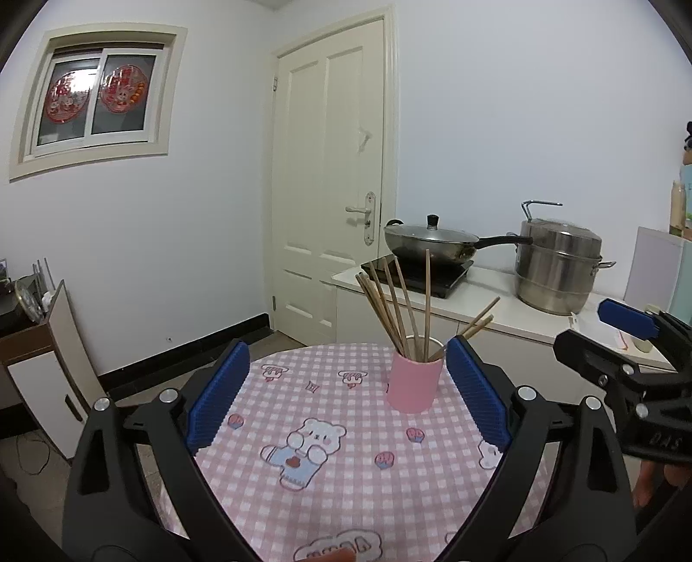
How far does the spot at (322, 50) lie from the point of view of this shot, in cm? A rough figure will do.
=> 117
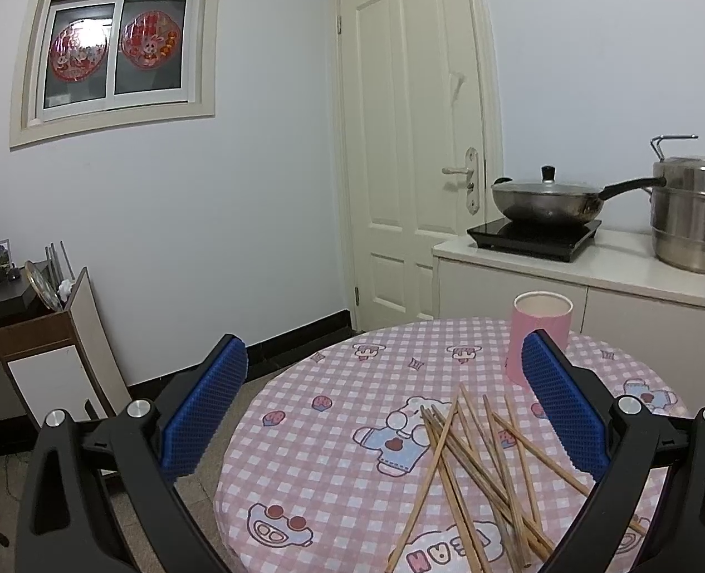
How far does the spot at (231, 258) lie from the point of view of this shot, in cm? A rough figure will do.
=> 158
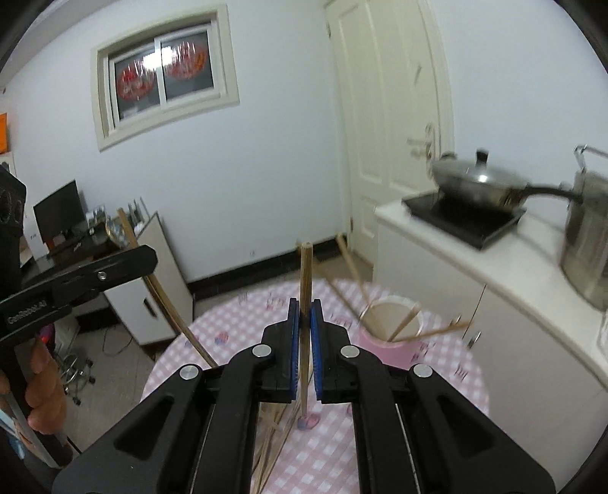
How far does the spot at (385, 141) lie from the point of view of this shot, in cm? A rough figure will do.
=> 115
